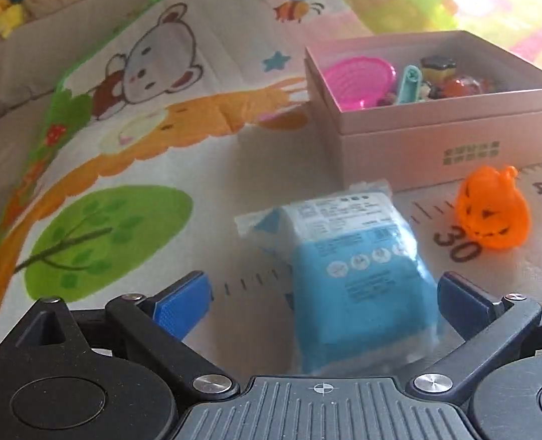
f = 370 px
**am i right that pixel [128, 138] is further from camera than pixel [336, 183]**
yes

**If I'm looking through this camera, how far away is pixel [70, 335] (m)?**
I'd say 0.078 meters.

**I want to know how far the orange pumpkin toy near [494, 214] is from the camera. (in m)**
The camera is 0.190 meters from the orange pumpkin toy near [494, 214].

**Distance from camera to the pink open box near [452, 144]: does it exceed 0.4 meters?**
no

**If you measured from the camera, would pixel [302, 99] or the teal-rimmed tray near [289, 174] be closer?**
I'd need a view that shows the teal-rimmed tray, and this one doesn't.

